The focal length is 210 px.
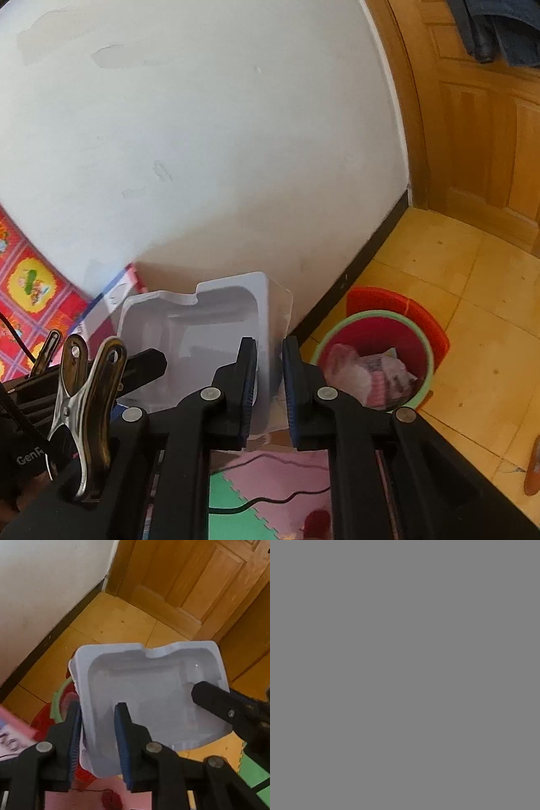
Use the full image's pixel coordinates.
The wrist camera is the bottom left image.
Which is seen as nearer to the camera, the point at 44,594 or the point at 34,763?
the point at 34,763

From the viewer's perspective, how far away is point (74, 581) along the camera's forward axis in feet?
3.107

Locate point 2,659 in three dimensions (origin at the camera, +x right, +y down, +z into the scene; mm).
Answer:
(-526, -51, 698)

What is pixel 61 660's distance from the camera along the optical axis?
1.058 meters

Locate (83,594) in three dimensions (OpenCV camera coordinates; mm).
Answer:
(-306, -495, 1166)

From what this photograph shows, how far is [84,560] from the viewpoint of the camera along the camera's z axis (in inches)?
35.64

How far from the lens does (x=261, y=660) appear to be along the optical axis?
3.401ft

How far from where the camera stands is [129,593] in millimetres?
1479

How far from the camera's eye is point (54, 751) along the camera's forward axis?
0.077m

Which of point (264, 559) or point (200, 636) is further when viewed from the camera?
point (200, 636)

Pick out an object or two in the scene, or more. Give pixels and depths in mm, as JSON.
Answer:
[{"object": "white plastic tray", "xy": [148, 691], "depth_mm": 148}]

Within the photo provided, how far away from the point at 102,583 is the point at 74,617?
39.7 centimetres

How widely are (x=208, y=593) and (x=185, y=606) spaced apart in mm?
208

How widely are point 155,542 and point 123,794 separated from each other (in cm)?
142.3

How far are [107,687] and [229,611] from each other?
1403 millimetres

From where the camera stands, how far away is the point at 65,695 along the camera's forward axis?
1.684 ft

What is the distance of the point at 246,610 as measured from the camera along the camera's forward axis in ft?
3.999

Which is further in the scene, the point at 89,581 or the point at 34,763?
the point at 89,581
